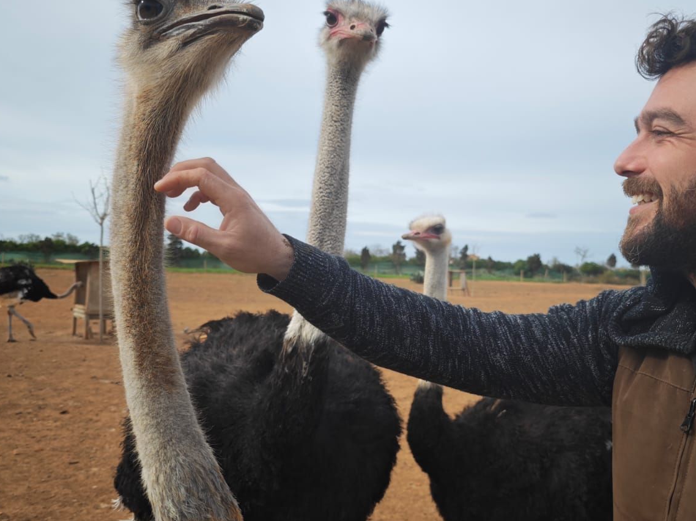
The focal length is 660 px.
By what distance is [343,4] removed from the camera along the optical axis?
11.5 feet

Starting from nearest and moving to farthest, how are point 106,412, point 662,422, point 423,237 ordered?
point 662,422
point 423,237
point 106,412

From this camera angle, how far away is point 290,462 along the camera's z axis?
2.29 meters

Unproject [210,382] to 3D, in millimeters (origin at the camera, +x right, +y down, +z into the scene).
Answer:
(-583, 519, 2805)

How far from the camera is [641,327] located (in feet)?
4.87

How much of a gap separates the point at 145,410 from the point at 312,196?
138cm

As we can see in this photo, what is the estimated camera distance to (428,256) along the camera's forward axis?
4460 millimetres

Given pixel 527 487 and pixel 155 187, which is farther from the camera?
pixel 527 487

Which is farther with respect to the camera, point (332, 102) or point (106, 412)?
point (106, 412)

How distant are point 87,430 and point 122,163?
4517mm

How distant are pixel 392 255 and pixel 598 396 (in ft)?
146

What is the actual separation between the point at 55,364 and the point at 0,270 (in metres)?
3.33

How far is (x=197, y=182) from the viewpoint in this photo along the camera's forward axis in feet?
4.31

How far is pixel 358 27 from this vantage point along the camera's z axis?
10.6ft

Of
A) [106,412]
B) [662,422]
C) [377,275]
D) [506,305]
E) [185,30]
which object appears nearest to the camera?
[662,422]

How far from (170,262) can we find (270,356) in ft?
3.71

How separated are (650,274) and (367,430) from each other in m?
1.50

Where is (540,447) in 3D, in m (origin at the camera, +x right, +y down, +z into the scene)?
(0.91, 0.88, 3.05)

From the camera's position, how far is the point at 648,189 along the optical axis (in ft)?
4.61

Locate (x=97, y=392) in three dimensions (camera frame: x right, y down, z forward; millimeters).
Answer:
(-2570, 1360, 6844)

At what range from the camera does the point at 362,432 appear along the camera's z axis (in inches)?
106

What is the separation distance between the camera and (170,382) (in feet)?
5.13

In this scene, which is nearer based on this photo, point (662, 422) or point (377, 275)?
point (662, 422)
